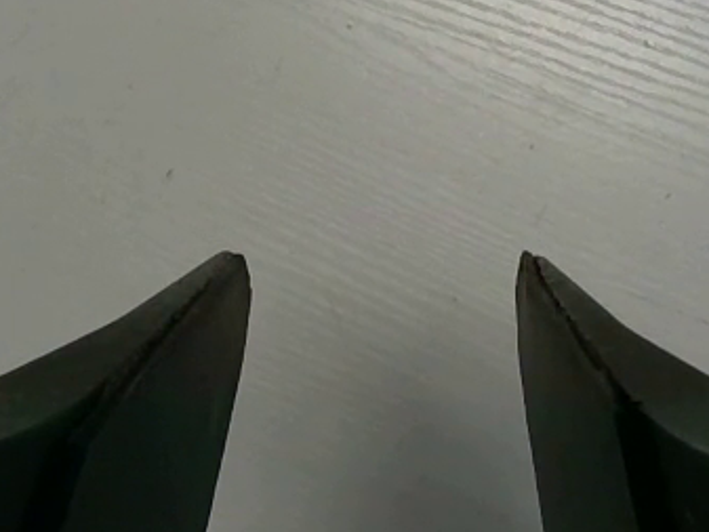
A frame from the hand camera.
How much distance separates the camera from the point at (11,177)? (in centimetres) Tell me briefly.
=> Maybe 27.1cm.
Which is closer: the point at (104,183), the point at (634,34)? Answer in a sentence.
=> The point at (634,34) sits closer.
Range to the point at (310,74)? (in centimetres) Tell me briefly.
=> Estimated at 24.6cm.
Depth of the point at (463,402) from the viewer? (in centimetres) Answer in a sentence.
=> The point at (463,402) sits about 24.5cm away.
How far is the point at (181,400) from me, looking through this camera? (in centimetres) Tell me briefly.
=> 11.2cm.
